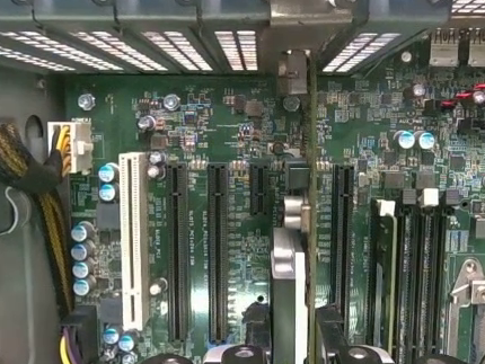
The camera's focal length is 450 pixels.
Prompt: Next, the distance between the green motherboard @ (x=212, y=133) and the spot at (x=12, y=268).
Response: The spot at (x=12, y=268) lies at a distance from the green motherboard @ (x=212, y=133) of about 106 millimetres.

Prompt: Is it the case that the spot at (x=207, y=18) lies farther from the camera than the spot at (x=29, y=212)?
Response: No

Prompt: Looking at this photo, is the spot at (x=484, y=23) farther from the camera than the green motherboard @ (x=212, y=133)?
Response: No

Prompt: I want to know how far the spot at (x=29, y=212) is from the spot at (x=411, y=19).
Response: The straight-line distance between the spot at (x=29, y=212) and the spot at (x=411, y=19) is 162 millimetres.

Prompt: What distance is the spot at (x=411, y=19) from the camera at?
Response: The distance from the camera to the spot at (x=411, y=19) comes out to 107 millimetres.

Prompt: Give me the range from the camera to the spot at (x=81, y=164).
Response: The distance between the lens and the spot at (x=81, y=164) is 210 millimetres.

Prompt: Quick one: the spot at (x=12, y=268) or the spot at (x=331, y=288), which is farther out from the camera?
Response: As for the spot at (x=331, y=288) and the spot at (x=12, y=268), the farther away is the spot at (x=331, y=288).

